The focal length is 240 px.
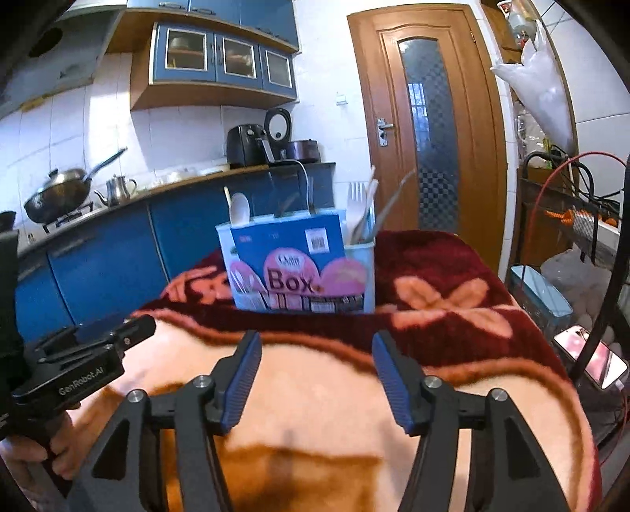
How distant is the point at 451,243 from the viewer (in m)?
0.422

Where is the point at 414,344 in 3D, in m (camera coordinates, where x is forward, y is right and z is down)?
(0.208, 0.094, 0.067)

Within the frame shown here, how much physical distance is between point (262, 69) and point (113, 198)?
44.83 inches

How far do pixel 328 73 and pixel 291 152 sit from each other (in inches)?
26.39

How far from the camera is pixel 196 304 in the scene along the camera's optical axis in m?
0.331

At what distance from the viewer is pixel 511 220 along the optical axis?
1.051 m

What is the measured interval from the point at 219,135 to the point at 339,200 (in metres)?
0.943

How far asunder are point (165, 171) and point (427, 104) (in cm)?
153.2

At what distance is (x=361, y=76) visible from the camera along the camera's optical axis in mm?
1125

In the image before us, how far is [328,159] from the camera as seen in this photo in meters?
1.541

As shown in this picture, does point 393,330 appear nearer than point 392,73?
Yes

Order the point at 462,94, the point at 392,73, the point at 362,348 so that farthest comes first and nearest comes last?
the point at 392,73 > the point at 462,94 > the point at 362,348

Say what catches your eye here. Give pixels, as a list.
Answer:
- phone (595, 361)

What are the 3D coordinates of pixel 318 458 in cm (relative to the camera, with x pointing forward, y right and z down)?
(12.3, 0.2, 11.9)

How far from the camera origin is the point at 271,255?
0.254 meters

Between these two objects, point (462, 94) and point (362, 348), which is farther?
point (462, 94)

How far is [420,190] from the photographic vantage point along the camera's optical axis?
1311mm

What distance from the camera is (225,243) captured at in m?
0.289
